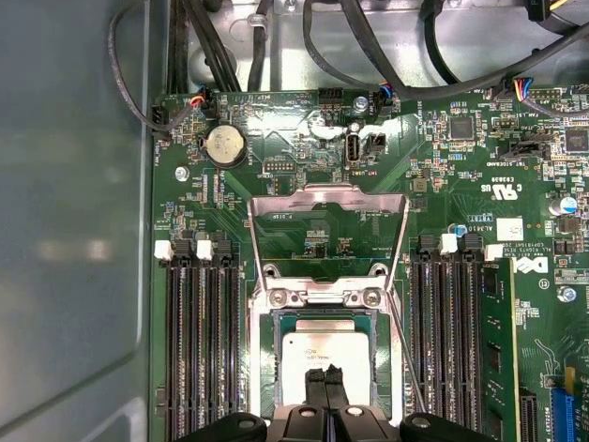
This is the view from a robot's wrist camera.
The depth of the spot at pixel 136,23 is 18.3 centimeters.
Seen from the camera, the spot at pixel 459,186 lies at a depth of 19.0 centimeters.
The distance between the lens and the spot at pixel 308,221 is 19.2 centimeters.
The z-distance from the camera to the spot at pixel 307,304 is 18.4 centimeters.
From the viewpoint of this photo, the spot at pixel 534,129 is 19.1 centimeters away.
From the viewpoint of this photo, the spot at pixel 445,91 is 18.6 centimeters away.
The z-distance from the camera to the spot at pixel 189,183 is 19.7 centimeters.
